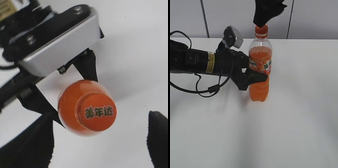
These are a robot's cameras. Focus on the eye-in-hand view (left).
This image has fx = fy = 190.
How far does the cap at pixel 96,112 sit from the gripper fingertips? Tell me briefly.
The cap at pixel 96,112 is located 0.028 m from the end effector's fingertips.
